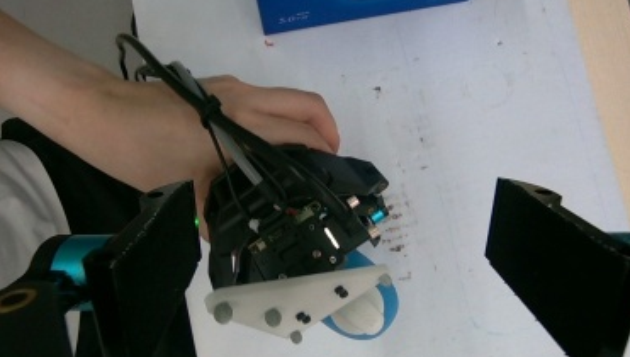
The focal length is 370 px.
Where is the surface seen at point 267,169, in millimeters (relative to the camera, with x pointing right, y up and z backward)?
(-24, 5, -186)

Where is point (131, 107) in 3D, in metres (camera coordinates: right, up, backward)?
(-0.105, 0.040, -0.206)

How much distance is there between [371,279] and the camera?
0.176m

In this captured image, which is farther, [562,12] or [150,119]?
[562,12]

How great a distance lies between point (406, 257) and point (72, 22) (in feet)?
3.939

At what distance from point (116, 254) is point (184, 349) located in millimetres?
390

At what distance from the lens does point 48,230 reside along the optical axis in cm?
36.5

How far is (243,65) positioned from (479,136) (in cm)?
28.2

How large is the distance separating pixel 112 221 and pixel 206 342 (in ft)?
0.564

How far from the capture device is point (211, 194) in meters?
0.197

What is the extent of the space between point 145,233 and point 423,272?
38.4 centimetres

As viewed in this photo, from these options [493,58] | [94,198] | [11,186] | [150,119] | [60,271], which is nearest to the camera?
[60,271]

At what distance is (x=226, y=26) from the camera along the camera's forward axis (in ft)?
1.386

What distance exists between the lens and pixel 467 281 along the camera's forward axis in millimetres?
414

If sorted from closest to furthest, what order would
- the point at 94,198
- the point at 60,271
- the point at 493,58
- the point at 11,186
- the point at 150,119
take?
the point at 60,271 < the point at 150,119 < the point at 11,186 < the point at 94,198 < the point at 493,58

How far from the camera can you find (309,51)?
42.4cm

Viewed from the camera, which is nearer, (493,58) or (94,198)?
(94,198)

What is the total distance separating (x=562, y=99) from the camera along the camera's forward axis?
0.435m

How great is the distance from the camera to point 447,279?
41.3 centimetres

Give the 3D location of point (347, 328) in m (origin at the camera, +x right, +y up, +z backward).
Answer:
(0.019, -0.087, -0.214)

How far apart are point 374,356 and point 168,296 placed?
0.374 meters

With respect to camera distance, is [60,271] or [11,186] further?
[11,186]

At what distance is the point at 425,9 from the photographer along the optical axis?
435 millimetres
